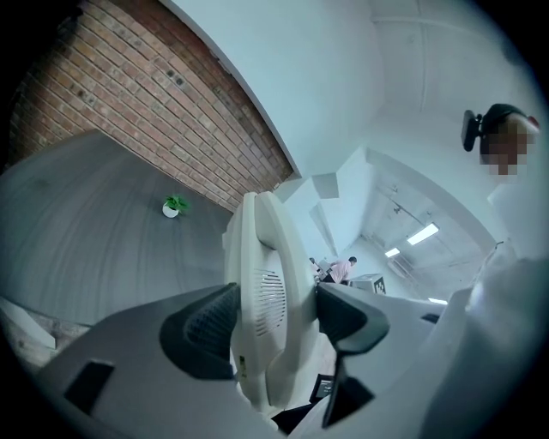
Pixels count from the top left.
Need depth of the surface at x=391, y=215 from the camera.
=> 103.9 inches
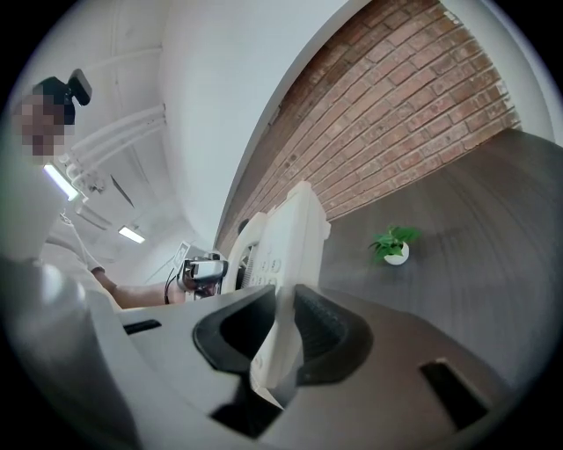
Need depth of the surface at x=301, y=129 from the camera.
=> 23.3 inches
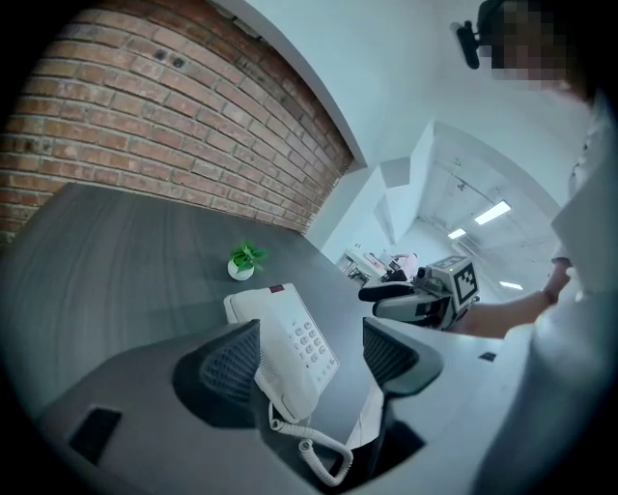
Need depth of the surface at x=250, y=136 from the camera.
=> 18.6 inches
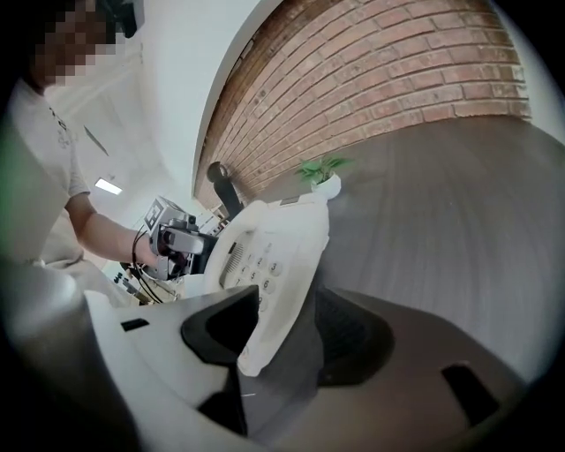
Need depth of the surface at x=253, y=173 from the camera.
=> 43.1 inches
